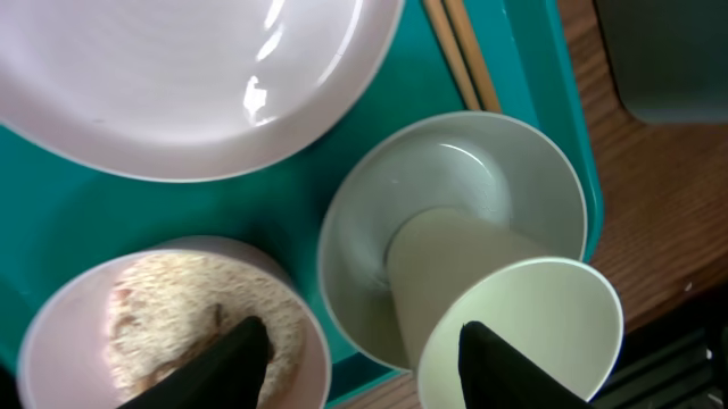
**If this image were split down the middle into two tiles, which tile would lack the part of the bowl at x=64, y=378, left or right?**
right

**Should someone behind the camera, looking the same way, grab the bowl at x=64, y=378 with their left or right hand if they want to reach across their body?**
right

